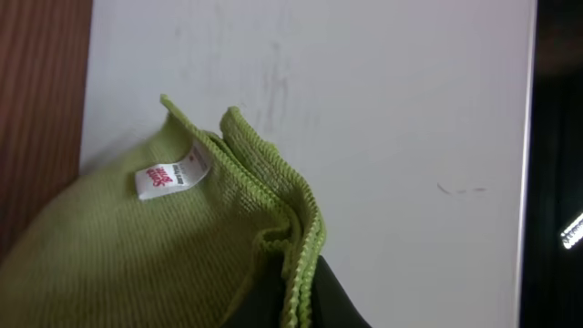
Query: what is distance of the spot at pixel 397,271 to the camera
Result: That's 25.0 centimeters.
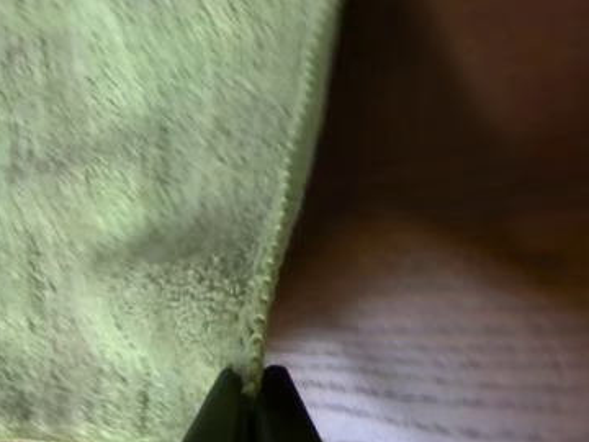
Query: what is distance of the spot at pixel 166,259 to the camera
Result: That's 15.7 centimeters.
